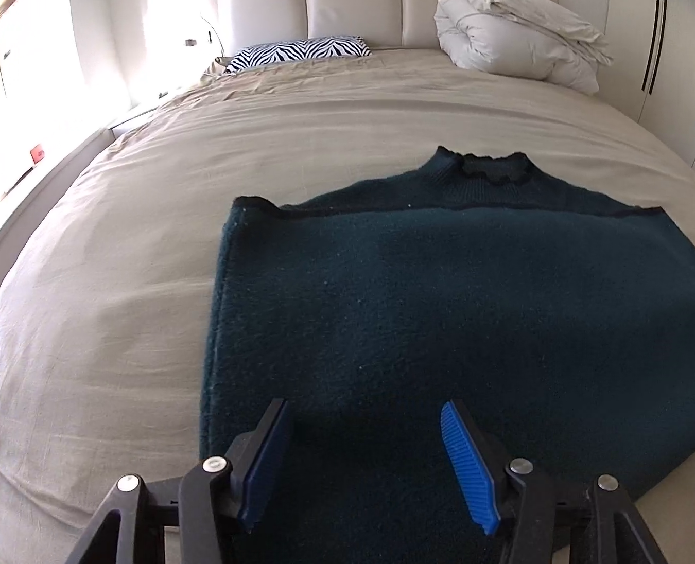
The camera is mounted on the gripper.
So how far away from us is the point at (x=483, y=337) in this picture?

Roughly 0.131 m.

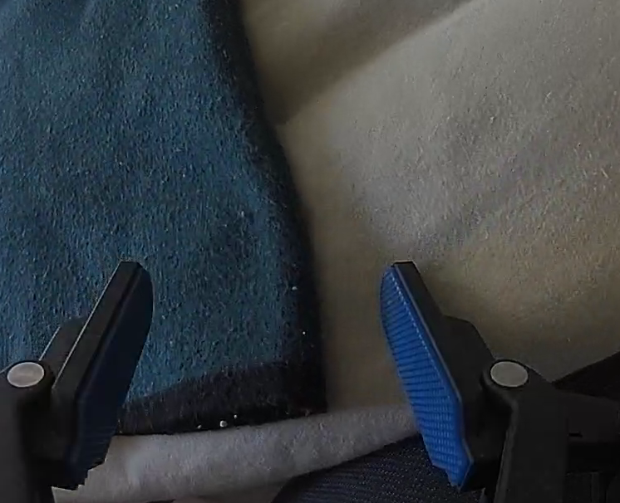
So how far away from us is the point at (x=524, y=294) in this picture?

Roughly 0.127 m.

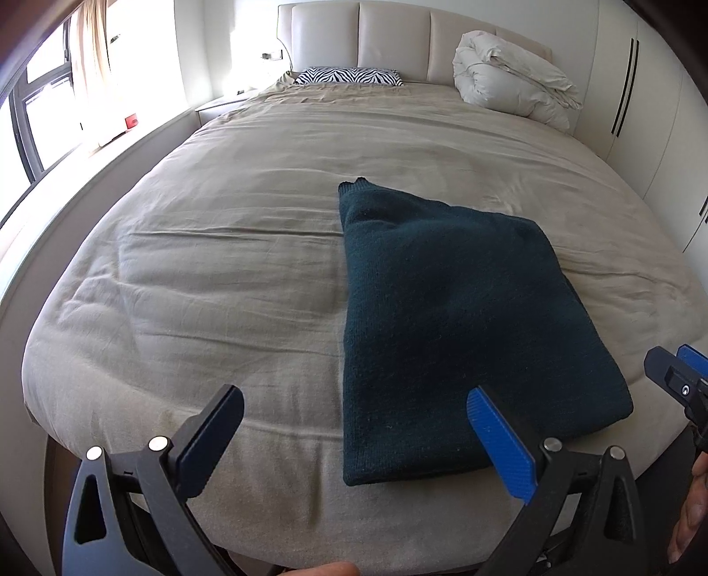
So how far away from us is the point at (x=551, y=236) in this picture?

Roughly 0.312 m.

